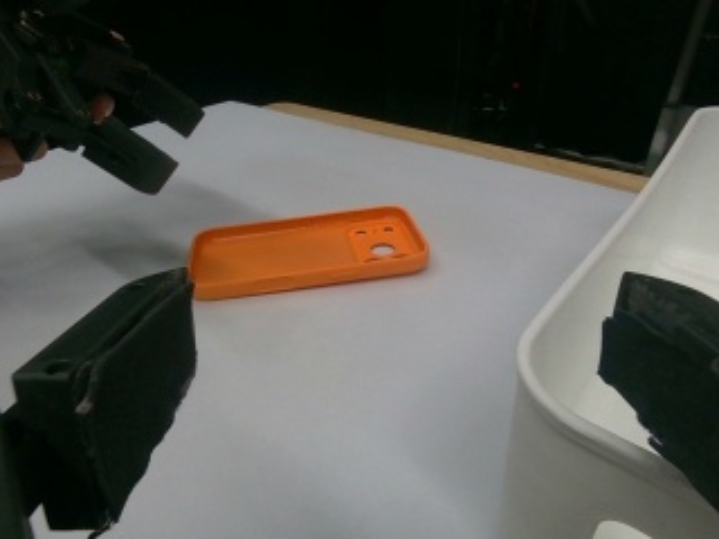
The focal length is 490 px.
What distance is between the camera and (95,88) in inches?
11.29

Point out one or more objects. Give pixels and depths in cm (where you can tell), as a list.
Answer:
- case (308,254): 32.8 cm
- tray wall (594,326)

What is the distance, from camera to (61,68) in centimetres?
24.3

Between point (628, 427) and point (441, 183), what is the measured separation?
270 mm

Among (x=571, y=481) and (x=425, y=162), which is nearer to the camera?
(x=571, y=481)

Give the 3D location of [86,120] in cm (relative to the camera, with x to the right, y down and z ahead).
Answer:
(-12.7, -7.0, 22.3)

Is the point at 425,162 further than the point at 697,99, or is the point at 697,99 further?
the point at 697,99

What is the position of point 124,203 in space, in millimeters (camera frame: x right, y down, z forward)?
(-200, -57, 411)

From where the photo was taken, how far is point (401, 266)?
30.4 centimetres

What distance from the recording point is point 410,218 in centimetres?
34.5

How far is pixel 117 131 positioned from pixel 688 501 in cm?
25.2

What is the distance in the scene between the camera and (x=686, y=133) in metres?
0.24

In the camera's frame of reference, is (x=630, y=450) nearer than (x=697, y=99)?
Yes

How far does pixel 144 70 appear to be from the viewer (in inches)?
12.30

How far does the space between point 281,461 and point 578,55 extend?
1821 mm

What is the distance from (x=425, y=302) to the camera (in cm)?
28.7

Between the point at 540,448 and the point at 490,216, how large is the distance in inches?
11.36

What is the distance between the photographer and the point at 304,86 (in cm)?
162.3
